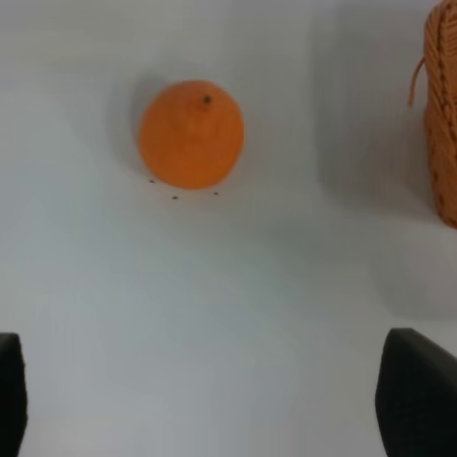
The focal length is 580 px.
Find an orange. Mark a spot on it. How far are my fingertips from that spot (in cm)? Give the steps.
Where the fingertips would meet: at (203, 372), depth: about 12.4 cm
Orange: at (192, 128), depth: about 41.3 cm
Forward = object depth - fingertip depth = 41.3 - 12.4 = 28.9 cm
Right of the fingertips: about 0.0 cm
Down from the fingertips: about -10.5 cm
Distance = sqrt(forward^2 + right^2 + down^2) = sqrt(28.9^2 + 0.0^2 + (-10.5)^2) = 30.7 cm
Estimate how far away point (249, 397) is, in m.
0.43
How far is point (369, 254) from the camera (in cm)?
46.8
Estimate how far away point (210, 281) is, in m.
0.46
